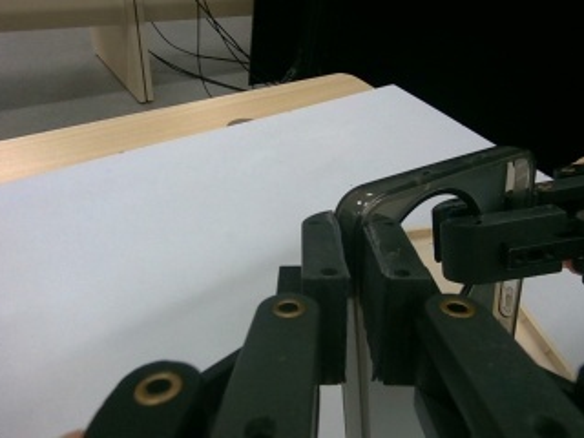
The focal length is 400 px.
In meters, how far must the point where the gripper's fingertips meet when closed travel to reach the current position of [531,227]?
0.064

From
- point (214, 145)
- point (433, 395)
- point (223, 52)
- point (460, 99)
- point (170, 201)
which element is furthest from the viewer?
point (223, 52)

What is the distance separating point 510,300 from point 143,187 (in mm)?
300

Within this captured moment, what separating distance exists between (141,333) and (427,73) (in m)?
1.099

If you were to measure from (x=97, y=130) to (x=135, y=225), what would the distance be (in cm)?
18.3

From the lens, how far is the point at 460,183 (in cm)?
12.7

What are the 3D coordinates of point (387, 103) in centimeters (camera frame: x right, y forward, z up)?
(13.2, 53.6, 15.9)

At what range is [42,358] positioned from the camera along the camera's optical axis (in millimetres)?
236

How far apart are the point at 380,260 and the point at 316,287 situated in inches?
0.57

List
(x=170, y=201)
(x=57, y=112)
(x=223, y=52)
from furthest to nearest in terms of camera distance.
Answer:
(x=223, y=52) → (x=57, y=112) → (x=170, y=201)

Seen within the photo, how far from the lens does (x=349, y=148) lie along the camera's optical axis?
1.449 feet

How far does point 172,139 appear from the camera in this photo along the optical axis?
1.471ft

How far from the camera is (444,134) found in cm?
49.4

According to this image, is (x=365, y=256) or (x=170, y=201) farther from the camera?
(x=170, y=201)

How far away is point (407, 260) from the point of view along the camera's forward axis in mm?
80

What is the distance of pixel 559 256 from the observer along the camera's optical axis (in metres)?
0.125

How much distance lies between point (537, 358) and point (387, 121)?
1.063ft

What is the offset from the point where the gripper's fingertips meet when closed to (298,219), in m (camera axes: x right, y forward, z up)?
(-0.010, 0.236, 0.007)

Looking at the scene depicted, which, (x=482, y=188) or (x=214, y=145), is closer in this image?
(x=482, y=188)

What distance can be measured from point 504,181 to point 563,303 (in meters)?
0.243

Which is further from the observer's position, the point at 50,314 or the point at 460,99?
the point at 460,99

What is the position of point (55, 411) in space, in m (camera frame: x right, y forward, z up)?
(-0.125, 0.216, -0.102)

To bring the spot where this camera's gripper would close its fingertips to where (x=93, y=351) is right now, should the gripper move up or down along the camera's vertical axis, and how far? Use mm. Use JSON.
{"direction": "down", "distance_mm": 72}

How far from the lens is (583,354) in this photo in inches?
10.96

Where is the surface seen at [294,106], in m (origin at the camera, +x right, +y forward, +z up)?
(0.004, 0.541, 0.153)

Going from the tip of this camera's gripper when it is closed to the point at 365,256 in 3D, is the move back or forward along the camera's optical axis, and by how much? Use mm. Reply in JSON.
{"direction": "back", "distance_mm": 21}

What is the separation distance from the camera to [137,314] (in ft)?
0.864
